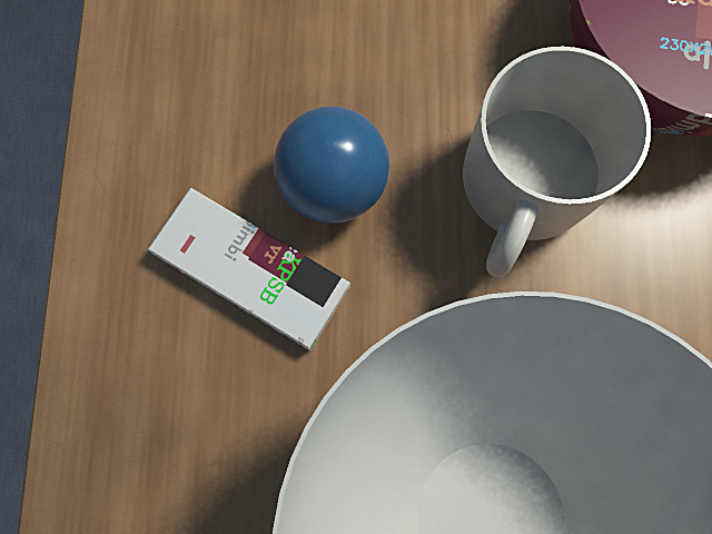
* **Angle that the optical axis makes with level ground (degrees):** 77
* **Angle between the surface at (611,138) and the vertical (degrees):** 2
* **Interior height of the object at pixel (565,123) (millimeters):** 58
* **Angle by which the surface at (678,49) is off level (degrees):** 0
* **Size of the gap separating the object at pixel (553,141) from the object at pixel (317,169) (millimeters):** 39
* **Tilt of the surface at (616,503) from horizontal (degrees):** 47
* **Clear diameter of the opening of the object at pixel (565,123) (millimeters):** 70
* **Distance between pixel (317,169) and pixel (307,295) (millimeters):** 65
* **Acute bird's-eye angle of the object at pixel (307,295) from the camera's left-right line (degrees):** 31
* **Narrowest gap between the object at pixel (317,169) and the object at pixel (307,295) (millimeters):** 17
